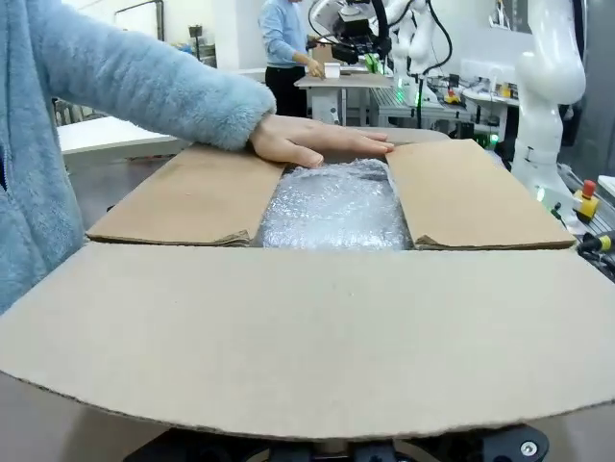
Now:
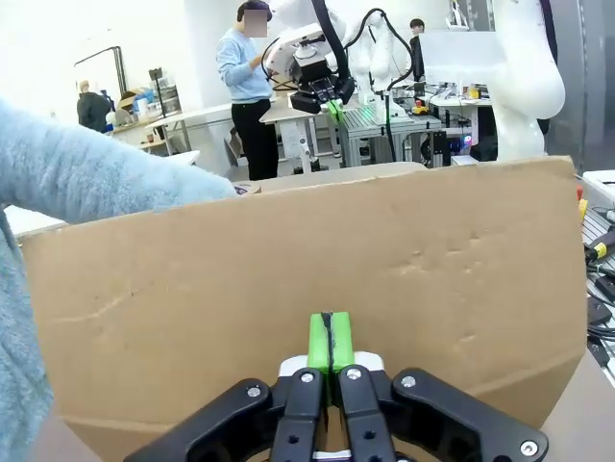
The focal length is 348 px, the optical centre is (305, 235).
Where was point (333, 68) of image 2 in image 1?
[374, 29]
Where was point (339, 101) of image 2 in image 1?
[376, 55]
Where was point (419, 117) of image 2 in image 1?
[450, 106]
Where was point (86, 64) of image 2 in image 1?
[127, 13]
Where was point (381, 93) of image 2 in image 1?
[415, 76]
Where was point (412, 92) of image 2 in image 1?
[447, 83]
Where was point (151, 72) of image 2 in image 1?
[191, 29]
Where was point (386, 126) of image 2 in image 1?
[417, 109]
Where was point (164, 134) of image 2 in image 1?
hidden
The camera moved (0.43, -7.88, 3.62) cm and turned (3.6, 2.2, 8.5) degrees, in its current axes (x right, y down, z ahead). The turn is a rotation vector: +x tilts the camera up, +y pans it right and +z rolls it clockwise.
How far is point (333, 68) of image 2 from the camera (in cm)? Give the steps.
Same point in image 1: (374, 29)
Lens distortion: too large to triangulate
Estimated depth ≈ 62.1 cm
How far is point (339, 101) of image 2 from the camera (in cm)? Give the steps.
Same point in image 1: (376, 55)
Lens distortion: too large to triangulate
Estimated depth ≈ 56.6 cm
